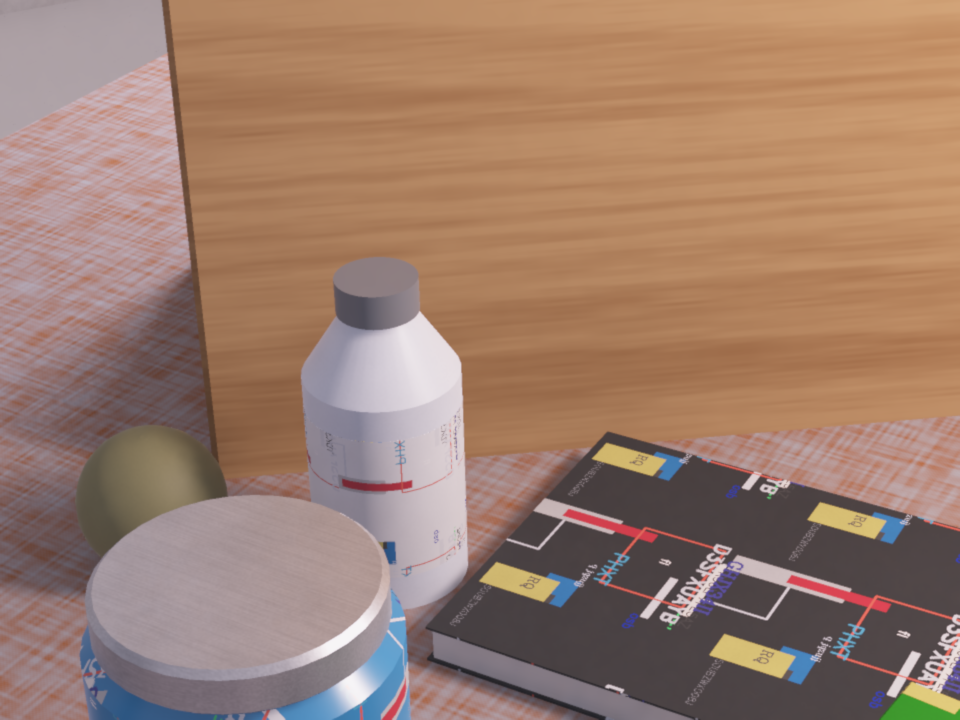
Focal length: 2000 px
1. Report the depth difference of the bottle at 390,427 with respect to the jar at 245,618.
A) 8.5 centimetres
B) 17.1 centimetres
B)
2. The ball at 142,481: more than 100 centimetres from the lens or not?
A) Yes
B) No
B)
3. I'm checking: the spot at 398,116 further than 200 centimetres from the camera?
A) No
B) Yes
A)
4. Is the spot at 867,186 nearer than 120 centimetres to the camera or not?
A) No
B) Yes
B)
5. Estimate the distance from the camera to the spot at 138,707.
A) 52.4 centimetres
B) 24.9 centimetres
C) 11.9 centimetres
A)
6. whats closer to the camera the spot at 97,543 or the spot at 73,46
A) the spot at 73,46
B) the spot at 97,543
B)
